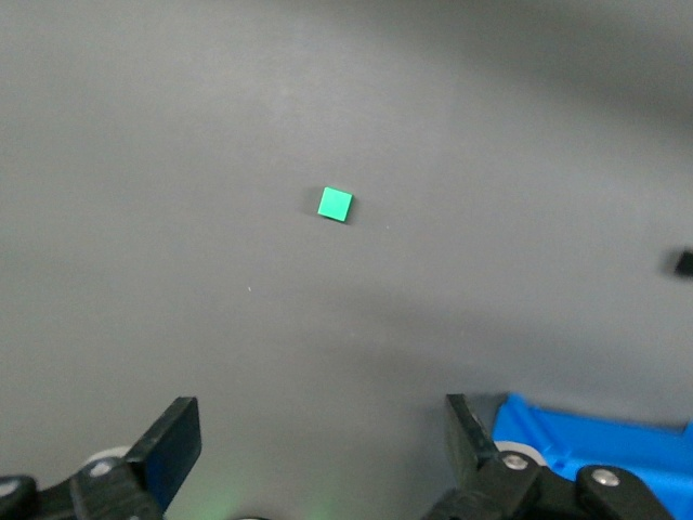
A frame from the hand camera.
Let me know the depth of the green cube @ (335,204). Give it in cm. about 53.4 cm
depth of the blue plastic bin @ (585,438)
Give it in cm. about 54.8 cm
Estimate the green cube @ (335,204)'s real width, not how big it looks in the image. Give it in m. about 0.037 m
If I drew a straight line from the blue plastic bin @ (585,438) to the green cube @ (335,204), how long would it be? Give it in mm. about 449 mm
